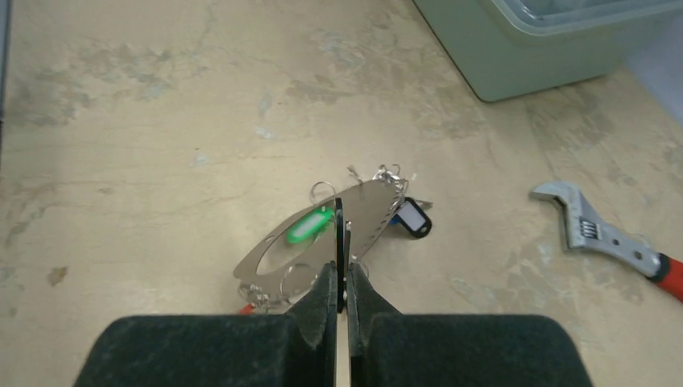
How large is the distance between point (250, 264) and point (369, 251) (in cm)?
10.3

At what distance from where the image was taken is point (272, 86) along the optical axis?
390 millimetres

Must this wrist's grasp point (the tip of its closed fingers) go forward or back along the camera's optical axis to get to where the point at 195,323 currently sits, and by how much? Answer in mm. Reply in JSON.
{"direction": "back", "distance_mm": 114}

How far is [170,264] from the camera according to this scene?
0.978 feet

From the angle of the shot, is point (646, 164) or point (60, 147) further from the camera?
point (646, 164)

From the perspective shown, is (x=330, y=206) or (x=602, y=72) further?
(x=602, y=72)

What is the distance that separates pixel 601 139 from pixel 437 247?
236mm

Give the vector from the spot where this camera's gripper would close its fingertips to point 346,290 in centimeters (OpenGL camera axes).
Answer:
(0.1, -0.3, 3.7)

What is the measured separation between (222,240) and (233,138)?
0.110 meters

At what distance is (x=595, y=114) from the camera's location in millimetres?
399

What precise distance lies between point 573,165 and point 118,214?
45.2 cm

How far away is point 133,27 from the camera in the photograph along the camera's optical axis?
1.386ft

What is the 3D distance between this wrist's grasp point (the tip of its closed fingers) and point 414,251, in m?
0.178

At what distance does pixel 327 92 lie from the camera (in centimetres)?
39.1

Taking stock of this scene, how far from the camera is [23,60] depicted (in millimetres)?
390

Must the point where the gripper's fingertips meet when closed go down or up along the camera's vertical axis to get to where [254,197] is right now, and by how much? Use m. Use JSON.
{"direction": "up", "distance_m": 0.027}

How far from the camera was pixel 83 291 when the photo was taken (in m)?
0.285

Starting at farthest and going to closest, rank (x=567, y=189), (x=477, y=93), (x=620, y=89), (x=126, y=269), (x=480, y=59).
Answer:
(x=620, y=89) > (x=477, y=93) > (x=480, y=59) > (x=567, y=189) > (x=126, y=269)

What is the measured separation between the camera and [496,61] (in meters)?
0.338

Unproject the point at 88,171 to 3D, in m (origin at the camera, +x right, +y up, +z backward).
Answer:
(-0.250, 0.026, -0.333)

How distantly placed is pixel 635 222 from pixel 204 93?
463 mm

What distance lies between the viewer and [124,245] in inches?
11.95

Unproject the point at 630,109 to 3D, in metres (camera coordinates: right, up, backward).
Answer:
(0.331, 0.104, -0.405)

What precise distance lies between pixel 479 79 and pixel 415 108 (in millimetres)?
74

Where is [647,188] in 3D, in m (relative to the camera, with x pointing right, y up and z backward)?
(0.310, 0.010, -0.358)

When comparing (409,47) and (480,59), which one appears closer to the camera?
(480,59)

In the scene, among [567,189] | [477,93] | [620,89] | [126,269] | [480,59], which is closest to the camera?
[126,269]
